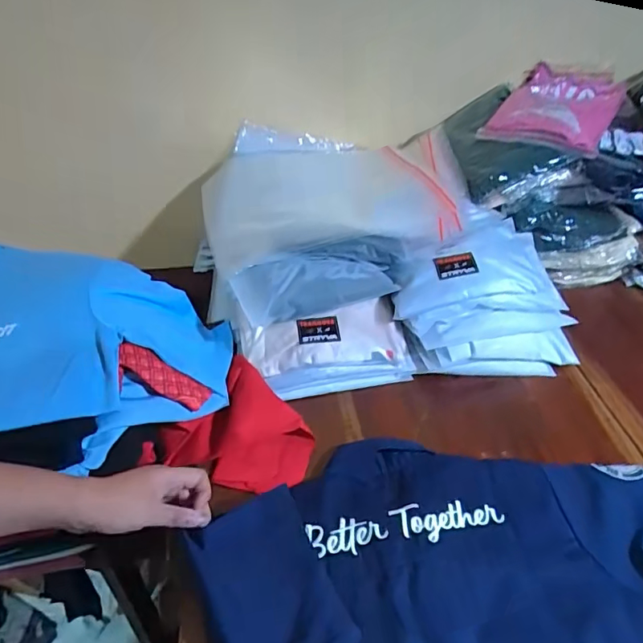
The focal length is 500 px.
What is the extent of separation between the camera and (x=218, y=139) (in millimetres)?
809

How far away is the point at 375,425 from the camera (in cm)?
67.7

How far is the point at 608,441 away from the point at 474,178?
46.8cm

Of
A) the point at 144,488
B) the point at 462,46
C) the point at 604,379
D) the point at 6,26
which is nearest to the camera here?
the point at 144,488

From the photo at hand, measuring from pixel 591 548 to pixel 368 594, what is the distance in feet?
0.817

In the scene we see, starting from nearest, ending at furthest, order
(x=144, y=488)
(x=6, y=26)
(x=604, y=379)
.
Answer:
(x=144, y=488)
(x=6, y=26)
(x=604, y=379)

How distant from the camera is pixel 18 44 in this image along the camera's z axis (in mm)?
649

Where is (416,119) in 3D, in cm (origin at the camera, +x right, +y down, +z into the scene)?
(22.8, -48.5, 119.8)

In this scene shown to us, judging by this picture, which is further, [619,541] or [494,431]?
[494,431]

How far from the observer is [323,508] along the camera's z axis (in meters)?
0.560

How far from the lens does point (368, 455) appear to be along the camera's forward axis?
0.604m

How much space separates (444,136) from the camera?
2.988 ft

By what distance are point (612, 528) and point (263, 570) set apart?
0.385 metres

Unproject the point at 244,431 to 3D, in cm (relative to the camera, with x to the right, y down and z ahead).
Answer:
(-9.7, 13.8, 62.1)

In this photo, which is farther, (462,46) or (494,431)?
(462,46)

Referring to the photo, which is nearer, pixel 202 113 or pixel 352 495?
pixel 352 495

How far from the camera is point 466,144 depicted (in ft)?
2.948

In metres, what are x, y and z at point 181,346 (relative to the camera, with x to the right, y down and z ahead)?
(-0.184, 0.033, 0.654)

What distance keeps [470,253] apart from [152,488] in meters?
0.530

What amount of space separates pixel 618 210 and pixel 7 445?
37.23 inches

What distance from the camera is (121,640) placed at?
102.4cm

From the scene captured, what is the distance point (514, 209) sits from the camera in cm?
85.3

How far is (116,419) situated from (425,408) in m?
0.407
